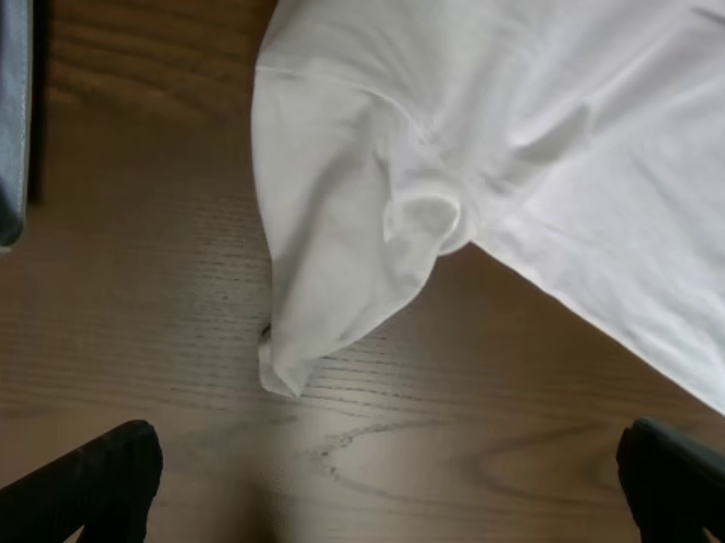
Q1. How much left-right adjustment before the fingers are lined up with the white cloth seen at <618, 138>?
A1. right 5.3 inches

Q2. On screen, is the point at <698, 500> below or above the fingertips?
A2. below

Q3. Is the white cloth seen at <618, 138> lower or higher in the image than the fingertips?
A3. higher

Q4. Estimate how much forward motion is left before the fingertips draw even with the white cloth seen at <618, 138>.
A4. 8.9 inches

